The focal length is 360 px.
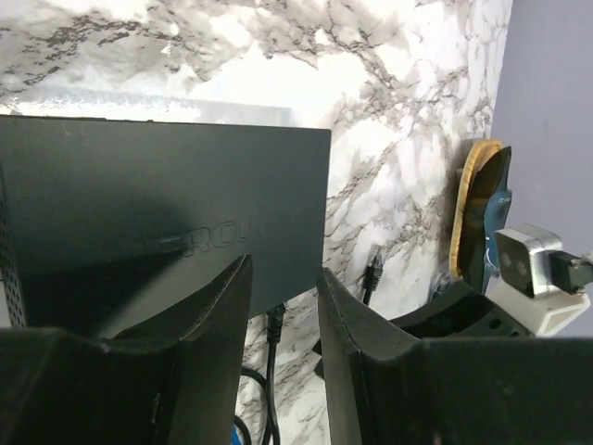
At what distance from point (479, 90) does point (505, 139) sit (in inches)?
6.42

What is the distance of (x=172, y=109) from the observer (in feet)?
0.53

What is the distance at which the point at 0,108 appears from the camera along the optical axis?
0.380 ft

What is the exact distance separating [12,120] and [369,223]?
0.890ft

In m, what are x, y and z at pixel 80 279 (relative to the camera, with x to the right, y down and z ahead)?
(-0.073, 0.018, 0.121)

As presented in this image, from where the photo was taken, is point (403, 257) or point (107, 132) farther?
point (403, 257)

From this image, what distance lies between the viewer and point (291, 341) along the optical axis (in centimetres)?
27.0

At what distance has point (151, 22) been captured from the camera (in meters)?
0.15

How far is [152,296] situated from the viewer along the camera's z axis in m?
0.14

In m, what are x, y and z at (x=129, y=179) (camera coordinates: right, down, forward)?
(-0.059, -0.017, 0.127)

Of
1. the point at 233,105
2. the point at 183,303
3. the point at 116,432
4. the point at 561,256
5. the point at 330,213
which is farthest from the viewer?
the point at 330,213

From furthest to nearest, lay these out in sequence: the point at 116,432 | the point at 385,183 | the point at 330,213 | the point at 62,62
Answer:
the point at 385,183 > the point at 330,213 > the point at 62,62 > the point at 116,432

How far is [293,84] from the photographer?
21.7 centimetres

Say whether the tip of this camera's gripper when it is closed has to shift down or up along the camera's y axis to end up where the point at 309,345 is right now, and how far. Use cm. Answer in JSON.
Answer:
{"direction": "down", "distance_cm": 7.7}

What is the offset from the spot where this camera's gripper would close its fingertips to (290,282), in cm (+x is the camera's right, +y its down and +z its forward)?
(0.1, 1.3, 6.3)

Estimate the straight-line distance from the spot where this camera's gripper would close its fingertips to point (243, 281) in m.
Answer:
0.02

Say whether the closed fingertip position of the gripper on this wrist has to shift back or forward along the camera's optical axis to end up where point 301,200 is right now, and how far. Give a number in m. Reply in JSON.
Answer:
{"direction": "forward", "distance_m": 0.055}

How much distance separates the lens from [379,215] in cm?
34.0

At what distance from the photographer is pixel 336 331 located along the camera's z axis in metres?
0.08

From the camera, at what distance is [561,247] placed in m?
0.22

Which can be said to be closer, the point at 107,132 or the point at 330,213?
the point at 107,132

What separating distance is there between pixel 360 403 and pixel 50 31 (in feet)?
0.48

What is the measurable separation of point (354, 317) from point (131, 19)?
140mm

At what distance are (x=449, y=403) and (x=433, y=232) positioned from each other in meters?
0.47

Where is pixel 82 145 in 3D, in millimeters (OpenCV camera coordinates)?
(-68, -26, 113)

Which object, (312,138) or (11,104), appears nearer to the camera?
(11,104)

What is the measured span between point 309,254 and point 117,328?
0.12 meters
